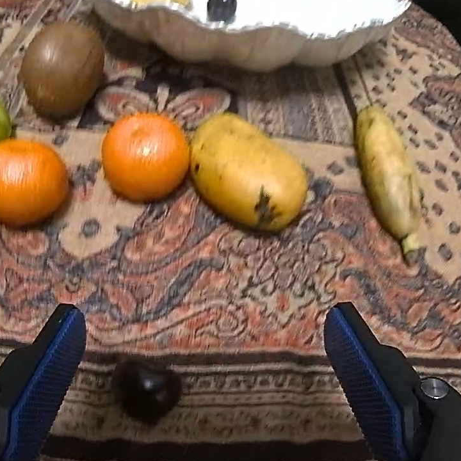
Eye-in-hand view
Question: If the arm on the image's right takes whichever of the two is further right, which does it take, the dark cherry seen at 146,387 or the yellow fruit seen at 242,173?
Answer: the yellow fruit

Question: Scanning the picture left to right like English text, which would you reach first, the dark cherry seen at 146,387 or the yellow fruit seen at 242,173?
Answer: the dark cherry

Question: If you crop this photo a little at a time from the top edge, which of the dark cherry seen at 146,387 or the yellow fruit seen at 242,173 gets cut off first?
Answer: the yellow fruit

